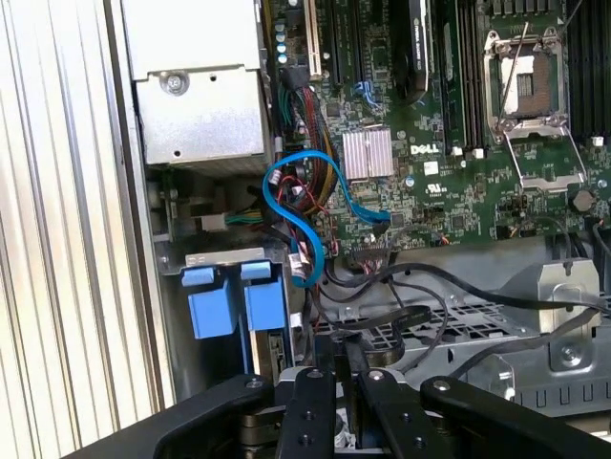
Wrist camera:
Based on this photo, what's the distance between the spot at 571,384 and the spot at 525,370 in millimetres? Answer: 39 mm.
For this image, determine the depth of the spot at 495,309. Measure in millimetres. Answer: 349 mm.
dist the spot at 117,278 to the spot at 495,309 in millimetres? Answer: 355 mm.
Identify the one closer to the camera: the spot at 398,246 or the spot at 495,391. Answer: The spot at 495,391.
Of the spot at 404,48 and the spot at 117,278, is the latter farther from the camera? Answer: Yes.
